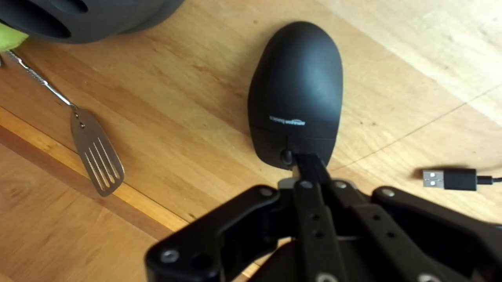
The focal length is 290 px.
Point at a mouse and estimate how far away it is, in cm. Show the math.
Position in the image: (296, 82)
Endpoints: (249, 91), (342, 100)
Apparent size = sqrt((342 - 249)^2 + (100 - 91)^2) = 93 px
Actual size: about 5.7 cm
Distance from the camera = focal length * actual size / apparent size = 290 * 5.7 / 93 = 17.8 cm
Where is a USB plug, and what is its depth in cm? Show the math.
Position in the image: (451, 179)
Endpoints: (461, 190), (462, 168)
Apparent size = sqrt((462 - 461)^2 + (190 - 168)^2) = 22 px
Actual size: about 1.4 cm
Distance from the camera = focal length * actual size / apparent size = 290 * 1.4 / 22 = 18.5 cm
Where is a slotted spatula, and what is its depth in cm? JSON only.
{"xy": [97, 152], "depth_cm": 29.0}
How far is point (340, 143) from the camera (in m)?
0.211
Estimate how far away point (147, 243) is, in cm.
34.3
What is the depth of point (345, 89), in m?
0.186
